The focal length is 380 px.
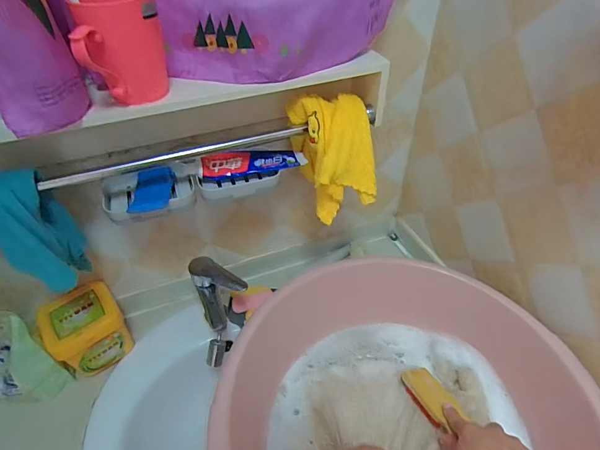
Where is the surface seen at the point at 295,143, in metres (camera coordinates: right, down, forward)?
(-0.008, -0.136, 0.630)

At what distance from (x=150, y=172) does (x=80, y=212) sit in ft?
0.47

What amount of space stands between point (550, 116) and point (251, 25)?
0.39 meters

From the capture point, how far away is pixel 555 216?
510 mm

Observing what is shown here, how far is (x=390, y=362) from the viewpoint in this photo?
0.63m

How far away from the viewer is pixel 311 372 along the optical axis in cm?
61.8

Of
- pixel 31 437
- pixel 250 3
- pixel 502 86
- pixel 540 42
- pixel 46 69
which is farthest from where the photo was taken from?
pixel 31 437

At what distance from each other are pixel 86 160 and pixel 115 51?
0.787 feet

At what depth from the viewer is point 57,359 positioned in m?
0.62

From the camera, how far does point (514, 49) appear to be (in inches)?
19.77

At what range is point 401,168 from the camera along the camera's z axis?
0.84 metres

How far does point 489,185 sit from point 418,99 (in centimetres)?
21.5

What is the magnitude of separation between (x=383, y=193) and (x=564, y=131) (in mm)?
424

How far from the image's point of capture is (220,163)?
22.59 inches

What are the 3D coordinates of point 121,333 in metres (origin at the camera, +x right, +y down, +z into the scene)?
(-0.319, 0.193, 0.672)

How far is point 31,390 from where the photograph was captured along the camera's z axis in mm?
623

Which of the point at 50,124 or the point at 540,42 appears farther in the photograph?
the point at 540,42

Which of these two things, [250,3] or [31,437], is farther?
[31,437]

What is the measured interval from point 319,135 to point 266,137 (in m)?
0.12

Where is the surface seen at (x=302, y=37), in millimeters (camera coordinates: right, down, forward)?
(3, -226, 453)

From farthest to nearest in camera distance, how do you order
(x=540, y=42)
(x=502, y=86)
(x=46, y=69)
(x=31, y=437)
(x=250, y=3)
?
(x=31, y=437)
(x=502, y=86)
(x=540, y=42)
(x=250, y=3)
(x=46, y=69)

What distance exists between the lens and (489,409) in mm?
563

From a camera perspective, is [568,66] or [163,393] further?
[163,393]
